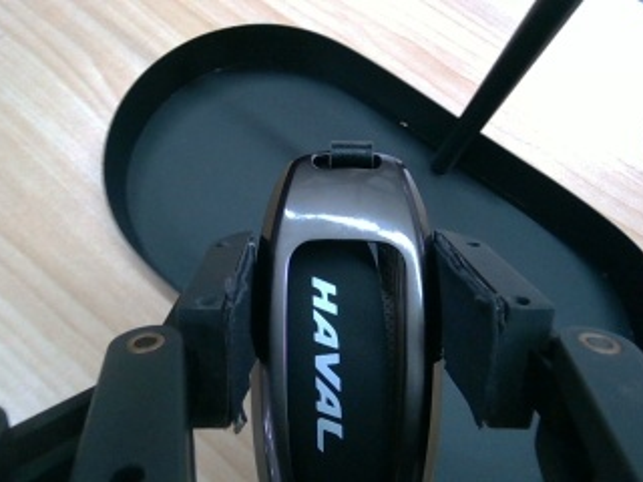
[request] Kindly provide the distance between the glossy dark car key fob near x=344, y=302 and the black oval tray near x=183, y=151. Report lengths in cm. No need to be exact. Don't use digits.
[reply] Nineteen centimetres
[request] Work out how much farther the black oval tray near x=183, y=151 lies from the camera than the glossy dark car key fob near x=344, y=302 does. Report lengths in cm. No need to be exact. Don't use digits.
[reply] Fifteen centimetres
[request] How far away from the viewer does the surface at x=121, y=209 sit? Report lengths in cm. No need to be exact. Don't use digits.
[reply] Twenty-two centimetres
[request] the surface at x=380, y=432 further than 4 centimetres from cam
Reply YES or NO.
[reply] YES
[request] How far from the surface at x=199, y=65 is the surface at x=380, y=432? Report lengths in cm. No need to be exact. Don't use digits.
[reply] Twenty-three centimetres
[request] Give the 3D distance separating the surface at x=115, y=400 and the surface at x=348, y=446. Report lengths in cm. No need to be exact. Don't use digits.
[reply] Five centimetres
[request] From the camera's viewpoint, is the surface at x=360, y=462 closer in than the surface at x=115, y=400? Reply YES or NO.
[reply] NO
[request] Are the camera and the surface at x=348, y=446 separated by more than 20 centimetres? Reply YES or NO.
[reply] NO
